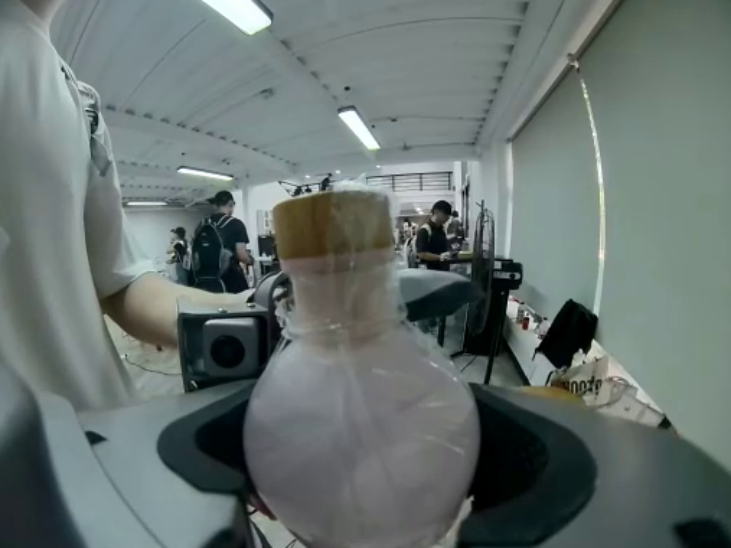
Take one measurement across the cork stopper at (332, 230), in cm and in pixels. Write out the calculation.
True size ~ 2.2 cm
Endpoints: (328, 191), (336, 254)
Size in the image = sqrt((336 - 328)**2 + (254 - 191)**2) = 64 px
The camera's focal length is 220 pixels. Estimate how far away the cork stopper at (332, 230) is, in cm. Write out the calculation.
Distance = focal length * true size / size in the image = 220 * 2.2 / 64 = 7.6 cm
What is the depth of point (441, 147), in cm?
376.9
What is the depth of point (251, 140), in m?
3.076
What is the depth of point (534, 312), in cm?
205.5
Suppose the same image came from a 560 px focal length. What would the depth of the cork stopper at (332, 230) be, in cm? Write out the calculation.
Distance = focal length * true size / size in the image = 560 * 2.2 / 64 = 19.2 cm
